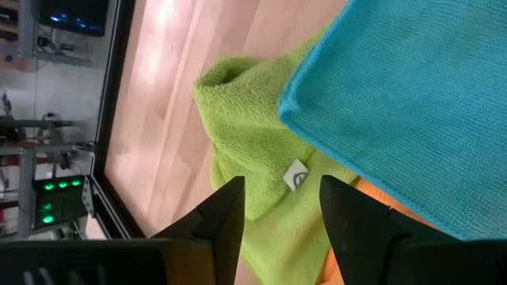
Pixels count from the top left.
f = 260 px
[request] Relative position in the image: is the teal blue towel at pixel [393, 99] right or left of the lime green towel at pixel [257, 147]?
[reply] right
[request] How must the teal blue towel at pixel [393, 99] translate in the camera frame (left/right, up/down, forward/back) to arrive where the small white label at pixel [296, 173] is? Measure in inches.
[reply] left: 2.0 inches, then down: 1.9 inches, then forward: 1.7 inches
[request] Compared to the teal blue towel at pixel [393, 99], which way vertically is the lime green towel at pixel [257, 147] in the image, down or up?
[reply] down
